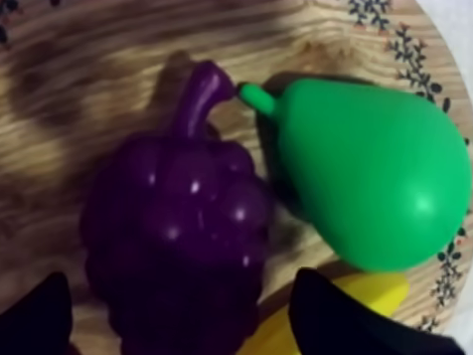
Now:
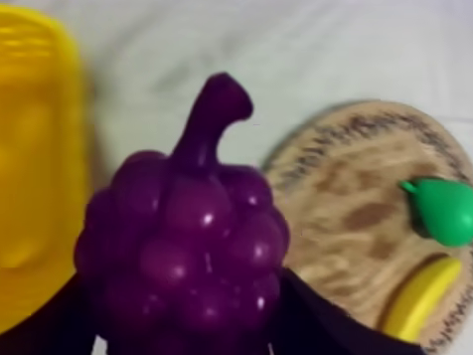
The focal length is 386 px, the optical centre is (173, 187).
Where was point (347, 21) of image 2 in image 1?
out of view
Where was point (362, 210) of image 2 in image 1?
hidden
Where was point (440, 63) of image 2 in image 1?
out of view
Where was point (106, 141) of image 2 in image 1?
out of view
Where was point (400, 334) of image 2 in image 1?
out of view
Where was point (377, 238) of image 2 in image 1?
hidden
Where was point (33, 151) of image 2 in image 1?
out of view
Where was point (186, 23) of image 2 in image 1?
out of view
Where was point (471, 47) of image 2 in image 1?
out of view
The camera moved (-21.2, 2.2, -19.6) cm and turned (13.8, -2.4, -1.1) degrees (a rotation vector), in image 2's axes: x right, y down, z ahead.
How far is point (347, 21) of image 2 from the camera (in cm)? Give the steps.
Match in image 1: out of view, so can't triangulate
Depth by eye ≈ 35.2 cm
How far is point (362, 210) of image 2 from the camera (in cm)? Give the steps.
Match in image 1: hidden, so can't triangulate
Depth by eye ≈ 35.8 cm
